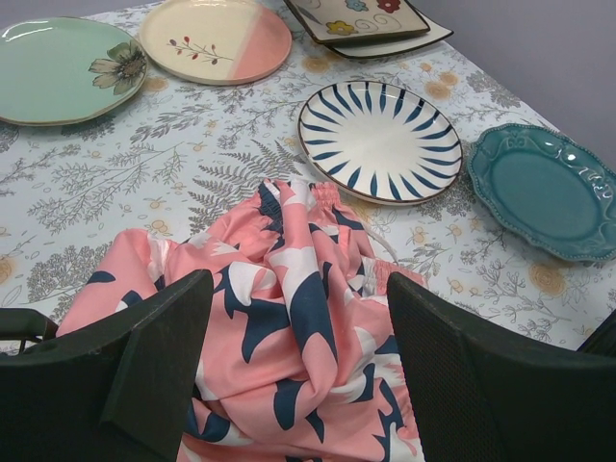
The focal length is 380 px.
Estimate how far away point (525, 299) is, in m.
0.382
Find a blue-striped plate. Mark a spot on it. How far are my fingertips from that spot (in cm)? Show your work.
Where the fingertips would meet: pixel (296, 280), depth ≈ 14.9 cm
Blue-striped plate: pixel (375, 137), depth ≈ 46.7 cm
Forward = object depth - fingertip depth = 46.7 - 14.9 = 31.8 cm
Right of the fingertips ≈ 9.5 cm
Down from the fingertips ≈ -13.9 cm
Distance = √(forward² + right² + down²) = √(31.8² + 9.5² + (-13.9)²) = 36.0 cm
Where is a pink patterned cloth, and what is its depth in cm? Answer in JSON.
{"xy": [300, 293], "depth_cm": 23.6}
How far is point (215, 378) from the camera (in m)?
0.228
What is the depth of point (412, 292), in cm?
11.7
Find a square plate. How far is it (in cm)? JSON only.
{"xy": [332, 21], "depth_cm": 55.9}
